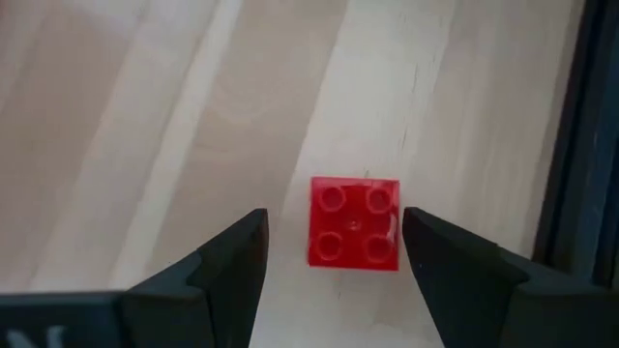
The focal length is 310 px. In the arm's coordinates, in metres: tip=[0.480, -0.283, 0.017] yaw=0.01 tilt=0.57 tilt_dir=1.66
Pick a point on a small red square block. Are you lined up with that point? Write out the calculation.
Small red square block: at (353, 241)
Spot straight below the gripper: (342, 225)
Error right in the picture ≈ 0.004 m
Error up in the picture ≈ -0.006 m
Picture right, in the arm's axes = (cos(yaw), sin(yaw)) = (cos(0.01), sin(0.01)) = (1.000, 0.010)
Picture up, in the arm's axes = (-sin(yaw), cos(yaw)) = (-0.010, 1.000)
Move = error right * picture right + error up * picture up = 0.004 * (1.000, 0.010) + (-0.006) * (-0.010, 1.000) = (0.004, -0.006) m
Goal = tip + move = (0.480, -0.283) + (0.004, -0.006) = (0.484, -0.289) m
Length of the move = sqrt(0.004^2 + (-0.006)^2) = 0.007 m
Lined up (within 0.02 m)? 0.007 < 0.02, so yes
